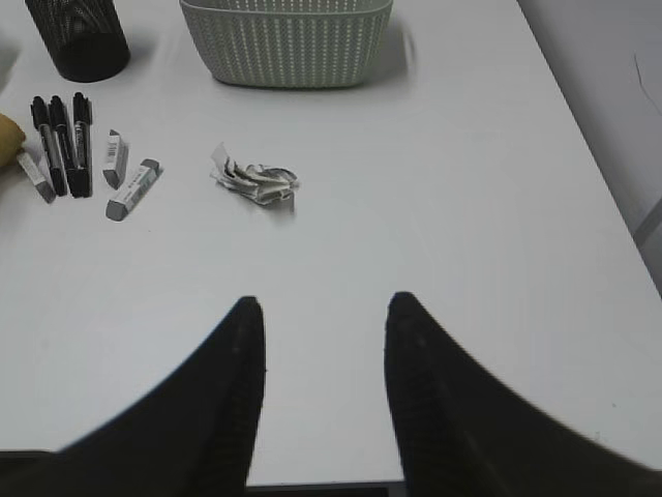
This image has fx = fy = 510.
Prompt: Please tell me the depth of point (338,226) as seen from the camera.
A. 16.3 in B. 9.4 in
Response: A

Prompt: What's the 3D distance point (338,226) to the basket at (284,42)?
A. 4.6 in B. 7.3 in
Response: B

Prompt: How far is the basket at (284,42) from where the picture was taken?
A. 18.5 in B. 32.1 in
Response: A

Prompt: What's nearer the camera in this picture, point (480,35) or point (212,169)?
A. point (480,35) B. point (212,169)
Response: B

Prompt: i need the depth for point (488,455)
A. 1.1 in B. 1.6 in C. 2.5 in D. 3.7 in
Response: C

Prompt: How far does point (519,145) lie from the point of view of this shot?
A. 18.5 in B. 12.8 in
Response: A

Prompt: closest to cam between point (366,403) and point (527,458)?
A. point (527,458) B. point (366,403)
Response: A

